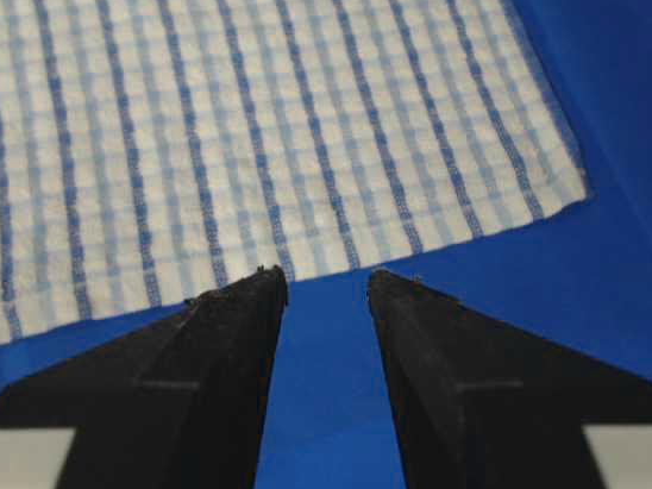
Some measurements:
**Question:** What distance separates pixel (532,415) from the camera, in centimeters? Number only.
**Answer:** 8.2

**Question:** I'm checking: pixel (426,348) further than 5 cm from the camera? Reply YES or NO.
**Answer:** YES.

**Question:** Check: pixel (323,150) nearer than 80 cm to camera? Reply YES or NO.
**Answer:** YES.

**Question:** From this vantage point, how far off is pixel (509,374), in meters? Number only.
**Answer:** 0.092

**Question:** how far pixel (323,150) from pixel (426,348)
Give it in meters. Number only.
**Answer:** 0.234

